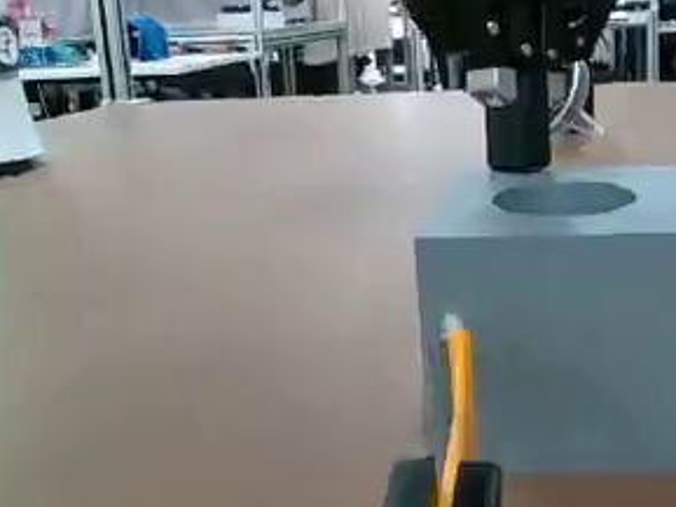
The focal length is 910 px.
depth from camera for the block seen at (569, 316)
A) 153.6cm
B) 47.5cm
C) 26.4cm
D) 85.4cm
C
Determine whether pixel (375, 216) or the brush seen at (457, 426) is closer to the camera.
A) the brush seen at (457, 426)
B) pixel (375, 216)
A
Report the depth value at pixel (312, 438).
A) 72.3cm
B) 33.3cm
B
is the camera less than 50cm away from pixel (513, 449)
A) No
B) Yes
B
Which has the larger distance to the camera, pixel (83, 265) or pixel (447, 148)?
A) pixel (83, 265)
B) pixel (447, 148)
B
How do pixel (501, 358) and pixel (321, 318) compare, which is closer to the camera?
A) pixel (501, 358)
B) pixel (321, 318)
A
